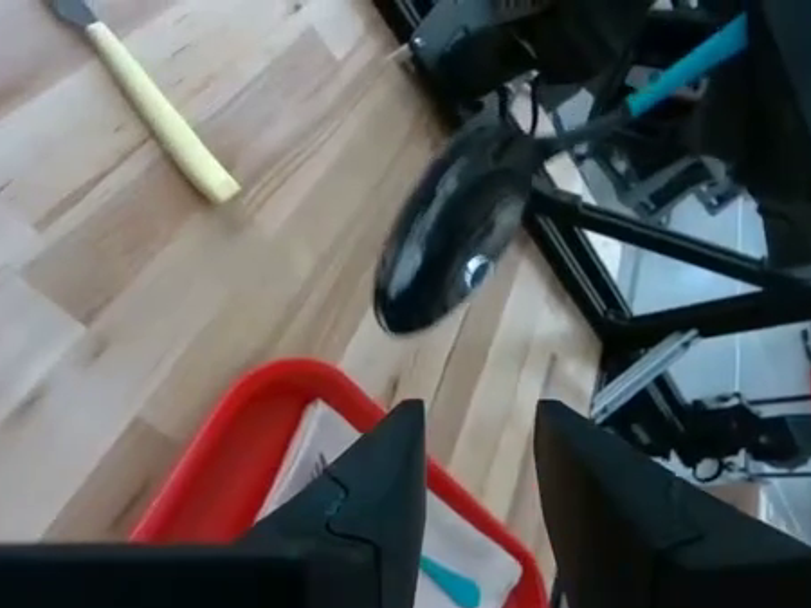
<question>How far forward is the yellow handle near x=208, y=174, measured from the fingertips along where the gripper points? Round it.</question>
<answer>25 cm</answer>
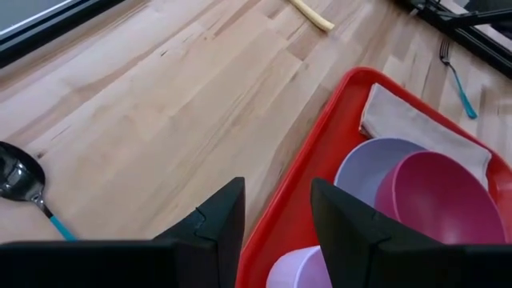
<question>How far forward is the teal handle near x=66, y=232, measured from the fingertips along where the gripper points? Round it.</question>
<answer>11 cm</answer>
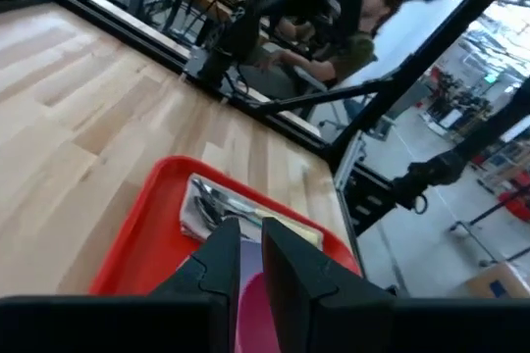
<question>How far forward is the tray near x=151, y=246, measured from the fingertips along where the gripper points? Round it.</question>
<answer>22 cm</answer>
